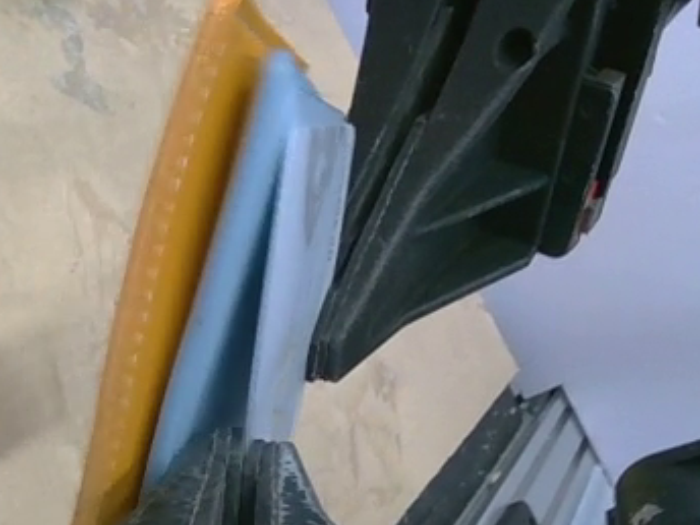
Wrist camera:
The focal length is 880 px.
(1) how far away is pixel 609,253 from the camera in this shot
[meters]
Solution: About 0.706 m.
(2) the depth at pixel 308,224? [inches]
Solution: About 5.7 in.
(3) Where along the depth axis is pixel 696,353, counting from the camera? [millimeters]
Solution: About 693 mm.
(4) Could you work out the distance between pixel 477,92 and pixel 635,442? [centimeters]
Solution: About 59.2 cm.
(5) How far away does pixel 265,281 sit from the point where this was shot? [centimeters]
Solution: About 13.2 cm.
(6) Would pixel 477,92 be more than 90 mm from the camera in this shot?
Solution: Yes.
